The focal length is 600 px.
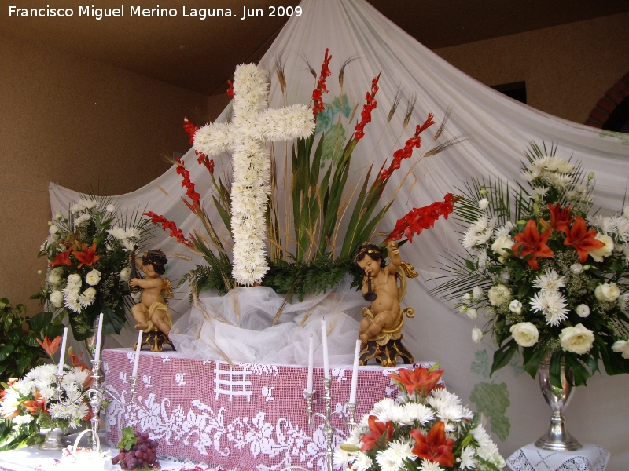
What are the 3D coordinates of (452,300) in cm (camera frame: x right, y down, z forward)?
(47, 22, 204)

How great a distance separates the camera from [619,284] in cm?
162

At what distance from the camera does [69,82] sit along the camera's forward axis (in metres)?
3.50

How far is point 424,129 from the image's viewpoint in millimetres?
2027

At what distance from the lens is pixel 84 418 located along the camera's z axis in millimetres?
2330

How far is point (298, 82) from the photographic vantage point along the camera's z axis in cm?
251

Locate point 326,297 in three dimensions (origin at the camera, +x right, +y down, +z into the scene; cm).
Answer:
(4, 21, 200)

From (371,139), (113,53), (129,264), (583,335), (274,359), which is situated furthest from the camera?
(113,53)

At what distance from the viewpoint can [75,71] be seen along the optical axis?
3531mm

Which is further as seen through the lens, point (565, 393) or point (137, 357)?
point (137, 357)

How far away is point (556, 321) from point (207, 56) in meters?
2.69

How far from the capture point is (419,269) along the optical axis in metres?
2.12

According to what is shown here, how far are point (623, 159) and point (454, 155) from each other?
0.53 m

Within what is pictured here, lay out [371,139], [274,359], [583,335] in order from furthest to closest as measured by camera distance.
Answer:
[371,139], [274,359], [583,335]

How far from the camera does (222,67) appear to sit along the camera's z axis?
374 centimetres

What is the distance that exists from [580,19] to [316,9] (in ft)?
4.86

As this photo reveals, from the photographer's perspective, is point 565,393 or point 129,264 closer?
point 565,393

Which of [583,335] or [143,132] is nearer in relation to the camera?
[583,335]

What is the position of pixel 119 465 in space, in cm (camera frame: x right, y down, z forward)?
(-65, 77, 201)

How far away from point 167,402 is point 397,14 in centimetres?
212

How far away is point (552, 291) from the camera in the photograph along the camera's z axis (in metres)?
1.54

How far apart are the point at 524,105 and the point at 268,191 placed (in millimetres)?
913

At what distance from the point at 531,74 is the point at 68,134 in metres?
2.62
